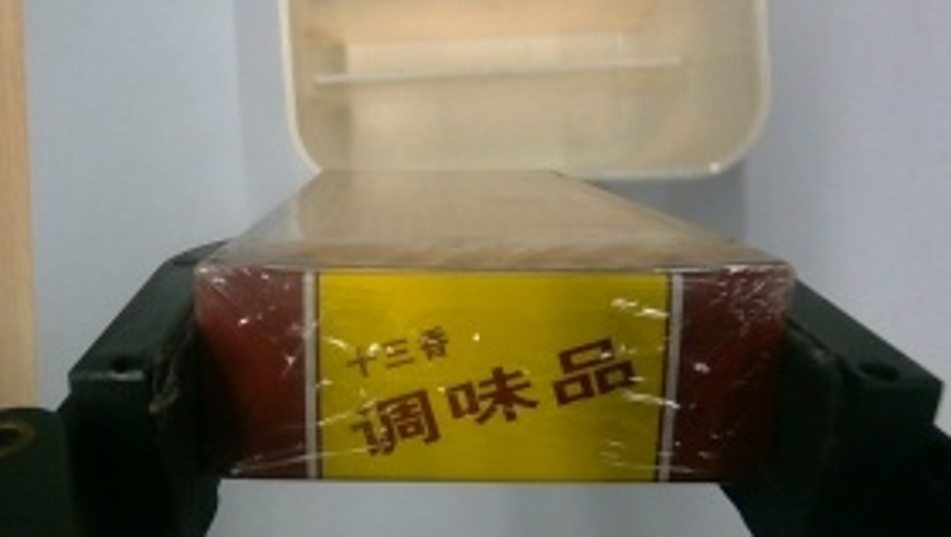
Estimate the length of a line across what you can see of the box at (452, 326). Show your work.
Physical size ≈ 5.3 cm
Opposite edges: (198, 326), (782, 326)
Size in pixels = 782 - 198 = 584 px
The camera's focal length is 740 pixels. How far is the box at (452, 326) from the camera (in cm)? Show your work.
Distance from the camera = focal length × physical size / size in pixels = 740 × 5.3 / 584 = 6.7 cm
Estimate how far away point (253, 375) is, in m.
0.069
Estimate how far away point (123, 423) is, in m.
0.062
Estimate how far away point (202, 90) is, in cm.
30.4
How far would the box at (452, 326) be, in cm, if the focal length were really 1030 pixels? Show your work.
Distance from the camera = focal length × physical size / size in pixels = 1030 × 5.3 / 584 = 9.3 cm
